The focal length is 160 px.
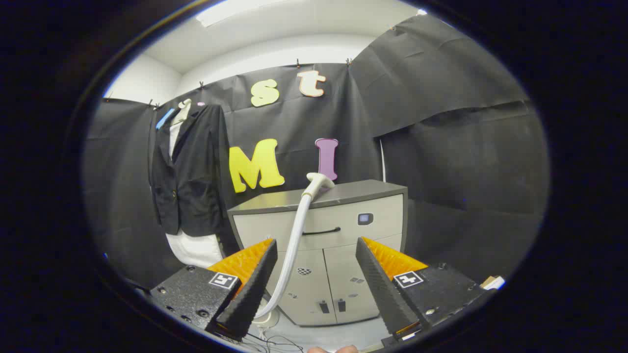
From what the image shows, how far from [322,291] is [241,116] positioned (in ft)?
3.769

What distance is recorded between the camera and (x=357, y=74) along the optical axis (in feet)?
2.794

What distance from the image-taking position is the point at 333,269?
423mm

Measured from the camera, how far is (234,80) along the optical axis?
84.2 centimetres

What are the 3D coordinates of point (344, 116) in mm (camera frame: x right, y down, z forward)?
(172, -472, 956)

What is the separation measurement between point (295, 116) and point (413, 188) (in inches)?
32.71

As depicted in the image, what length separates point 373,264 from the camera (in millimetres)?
95

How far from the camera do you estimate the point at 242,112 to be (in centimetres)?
86.2

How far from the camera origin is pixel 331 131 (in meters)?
0.948

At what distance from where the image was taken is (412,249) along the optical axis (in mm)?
716

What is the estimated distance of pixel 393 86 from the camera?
0.608 meters

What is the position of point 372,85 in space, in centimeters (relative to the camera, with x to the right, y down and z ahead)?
(32.8, -65.9, 75.9)

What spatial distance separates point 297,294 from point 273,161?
2.669 ft

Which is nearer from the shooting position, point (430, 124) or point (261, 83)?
point (430, 124)

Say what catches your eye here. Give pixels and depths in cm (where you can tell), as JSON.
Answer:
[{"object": "black jacket", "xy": [189, 171], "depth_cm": 44.6}, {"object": "white shirt", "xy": [194, 249]}, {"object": "grey cabinet", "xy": [319, 245], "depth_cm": 41.5}]

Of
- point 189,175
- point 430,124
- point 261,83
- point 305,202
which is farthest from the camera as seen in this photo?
point 261,83

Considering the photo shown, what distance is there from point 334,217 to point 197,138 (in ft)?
1.977
